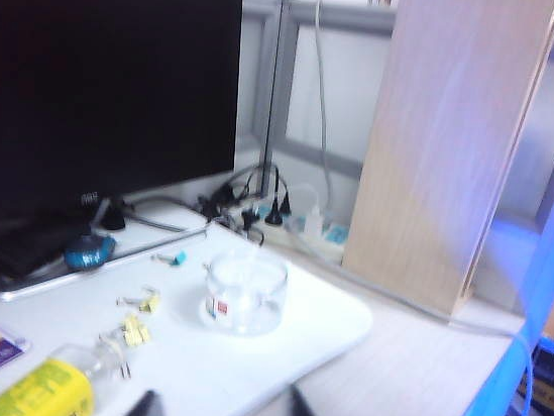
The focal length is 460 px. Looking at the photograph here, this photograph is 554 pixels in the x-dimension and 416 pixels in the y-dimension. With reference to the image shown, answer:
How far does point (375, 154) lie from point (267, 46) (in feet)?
1.237

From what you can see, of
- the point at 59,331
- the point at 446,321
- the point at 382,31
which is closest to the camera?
the point at 59,331

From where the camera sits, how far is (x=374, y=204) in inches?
29.41

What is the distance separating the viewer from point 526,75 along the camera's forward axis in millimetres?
577

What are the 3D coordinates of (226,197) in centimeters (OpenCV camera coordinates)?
(-10.5, -2.2, 94.7)

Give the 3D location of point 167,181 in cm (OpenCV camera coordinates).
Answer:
(-17.5, -4.3, 72.7)

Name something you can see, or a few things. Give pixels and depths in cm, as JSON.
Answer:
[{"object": "wide white tabletop", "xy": [270, 361], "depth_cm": 50.7}]

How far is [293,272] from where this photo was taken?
2.264 ft

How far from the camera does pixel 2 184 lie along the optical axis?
54.5cm

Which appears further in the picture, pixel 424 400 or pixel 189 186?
pixel 189 186

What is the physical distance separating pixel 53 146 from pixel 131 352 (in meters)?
0.276

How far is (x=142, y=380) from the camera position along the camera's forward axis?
18.06 inches

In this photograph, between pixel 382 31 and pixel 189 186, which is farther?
pixel 189 186

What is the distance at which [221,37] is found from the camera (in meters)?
0.703

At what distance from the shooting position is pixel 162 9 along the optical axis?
2.023 ft

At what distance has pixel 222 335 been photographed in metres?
0.536

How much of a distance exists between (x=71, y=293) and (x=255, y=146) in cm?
55.3

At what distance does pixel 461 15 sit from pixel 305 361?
480mm
